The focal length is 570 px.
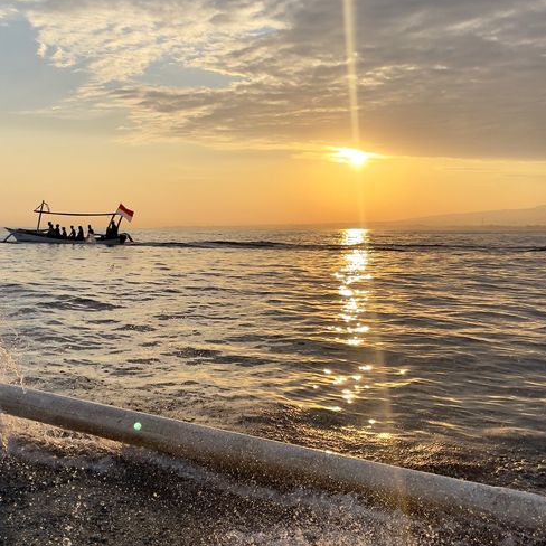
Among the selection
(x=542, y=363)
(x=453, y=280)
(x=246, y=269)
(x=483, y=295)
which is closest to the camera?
(x=542, y=363)

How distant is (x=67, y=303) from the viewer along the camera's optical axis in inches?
646

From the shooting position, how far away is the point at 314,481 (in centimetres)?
426

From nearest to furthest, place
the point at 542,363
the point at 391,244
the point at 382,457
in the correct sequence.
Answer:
1. the point at 382,457
2. the point at 542,363
3. the point at 391,244

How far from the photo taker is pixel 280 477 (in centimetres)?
438

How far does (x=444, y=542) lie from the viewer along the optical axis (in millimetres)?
3752

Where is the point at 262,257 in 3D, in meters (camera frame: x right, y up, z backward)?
(-0.90, 1.22, -47.11)

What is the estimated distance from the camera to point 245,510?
4.08 m

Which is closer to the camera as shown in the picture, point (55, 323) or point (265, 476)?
point (265, 476)

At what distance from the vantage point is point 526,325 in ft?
45.7

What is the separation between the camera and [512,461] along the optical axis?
5622mm

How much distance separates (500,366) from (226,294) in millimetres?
11720

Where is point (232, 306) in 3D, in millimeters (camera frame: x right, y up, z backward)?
(-1233, -1001, -16966)

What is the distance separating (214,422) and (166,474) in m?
1.92

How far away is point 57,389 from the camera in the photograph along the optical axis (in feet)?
24.5

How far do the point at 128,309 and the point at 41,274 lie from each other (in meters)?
14.3

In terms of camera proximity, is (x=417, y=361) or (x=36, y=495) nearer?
(x=36, y=495)

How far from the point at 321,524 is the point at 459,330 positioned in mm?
9882

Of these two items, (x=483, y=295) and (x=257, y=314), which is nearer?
(x=257, y=314)

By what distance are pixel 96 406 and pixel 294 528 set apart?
2.26m

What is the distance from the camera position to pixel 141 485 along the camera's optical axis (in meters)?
4.41

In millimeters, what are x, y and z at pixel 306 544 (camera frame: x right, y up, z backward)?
(218, -1788, -3664)

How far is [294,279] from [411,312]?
490 inches
